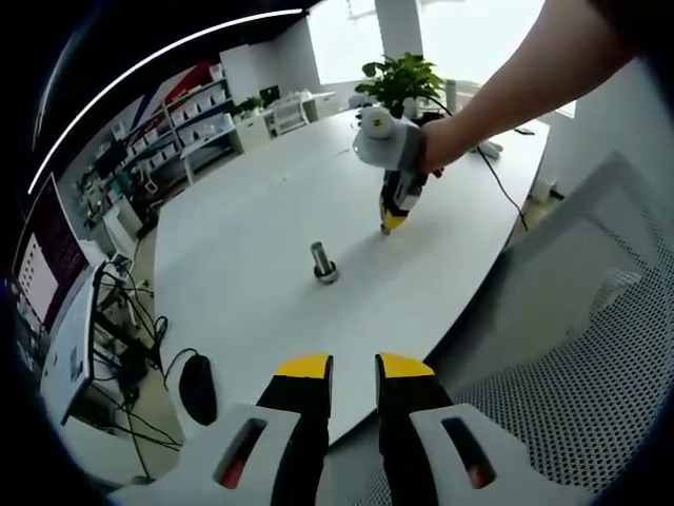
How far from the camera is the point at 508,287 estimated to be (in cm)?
28.1

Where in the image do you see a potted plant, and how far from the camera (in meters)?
(400,79), 0.752 meters

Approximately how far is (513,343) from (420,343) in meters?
0.128

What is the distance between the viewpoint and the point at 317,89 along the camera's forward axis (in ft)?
12.363

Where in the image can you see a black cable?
(503,191)

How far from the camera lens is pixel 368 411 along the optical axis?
211mm

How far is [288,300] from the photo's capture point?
1.102ft

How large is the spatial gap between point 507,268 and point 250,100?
3.771 metres

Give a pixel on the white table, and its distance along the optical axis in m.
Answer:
(242, 264), 0.411 m

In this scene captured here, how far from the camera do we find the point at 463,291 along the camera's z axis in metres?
0.296

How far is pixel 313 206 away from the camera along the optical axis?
503 mm

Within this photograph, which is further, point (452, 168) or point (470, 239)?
point (452, 168)

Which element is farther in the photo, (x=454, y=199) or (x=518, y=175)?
(x=518, y=175)

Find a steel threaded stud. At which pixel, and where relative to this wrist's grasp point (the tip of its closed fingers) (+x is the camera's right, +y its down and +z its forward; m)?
[323,261], offset (-0.035, -0.042, 0.198)

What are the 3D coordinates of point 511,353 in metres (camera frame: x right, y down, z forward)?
(0.200, 0.121, 0.203)

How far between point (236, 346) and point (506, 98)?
1.651 ft

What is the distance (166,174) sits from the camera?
3.529 m

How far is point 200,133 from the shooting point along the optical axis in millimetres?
3530

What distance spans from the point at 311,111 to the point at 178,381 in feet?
12.201

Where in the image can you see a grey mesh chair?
[569,369]

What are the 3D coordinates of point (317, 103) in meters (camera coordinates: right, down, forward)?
(-0.500, -2.349, 2.842)

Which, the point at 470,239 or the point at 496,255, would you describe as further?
the point at 470,239
